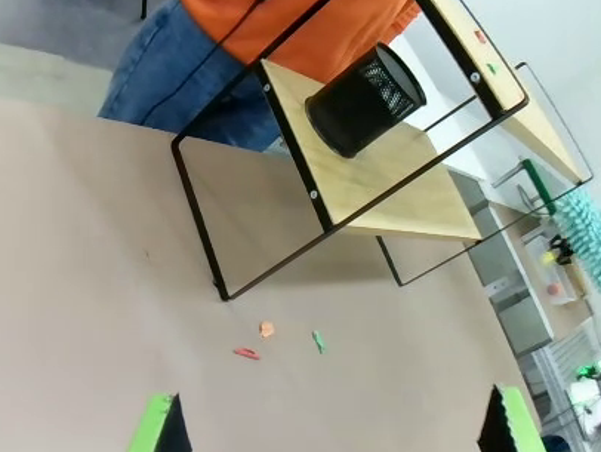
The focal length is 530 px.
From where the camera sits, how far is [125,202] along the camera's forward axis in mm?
564

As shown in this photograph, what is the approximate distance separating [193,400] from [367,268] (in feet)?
1.529

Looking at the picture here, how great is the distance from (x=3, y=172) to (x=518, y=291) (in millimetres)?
2177

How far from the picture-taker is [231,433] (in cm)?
49.3

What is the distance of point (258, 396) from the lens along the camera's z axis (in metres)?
0.549

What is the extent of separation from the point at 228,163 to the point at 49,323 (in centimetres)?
39.1

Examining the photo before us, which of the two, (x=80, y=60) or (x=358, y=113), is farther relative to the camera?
(x=80, y=60)

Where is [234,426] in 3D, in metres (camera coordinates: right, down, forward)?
(-0.066, 0.198, 0.502)

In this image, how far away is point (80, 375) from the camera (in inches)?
16.13

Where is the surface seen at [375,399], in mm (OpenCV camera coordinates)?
(103, 235, 697)

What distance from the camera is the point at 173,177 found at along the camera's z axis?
652 mm

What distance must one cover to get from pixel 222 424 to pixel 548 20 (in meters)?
3.162

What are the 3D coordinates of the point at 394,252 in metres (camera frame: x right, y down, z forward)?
(0.180, 0.049, 1.008)

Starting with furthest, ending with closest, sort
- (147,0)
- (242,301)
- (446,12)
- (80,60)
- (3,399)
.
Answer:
(147,0) → (80,60) → (242,301) → (446,12) → (3,399)

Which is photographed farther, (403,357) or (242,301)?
(403,357)

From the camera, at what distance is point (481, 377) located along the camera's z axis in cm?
100.7

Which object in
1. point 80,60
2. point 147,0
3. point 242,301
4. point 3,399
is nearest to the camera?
point 3,399

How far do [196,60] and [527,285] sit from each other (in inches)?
75.49

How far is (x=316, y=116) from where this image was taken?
576mm

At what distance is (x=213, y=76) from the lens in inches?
30.01

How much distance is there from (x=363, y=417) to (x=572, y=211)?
51.8cm

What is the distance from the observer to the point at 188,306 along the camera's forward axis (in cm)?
55.1

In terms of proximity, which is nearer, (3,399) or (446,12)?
(3,399)
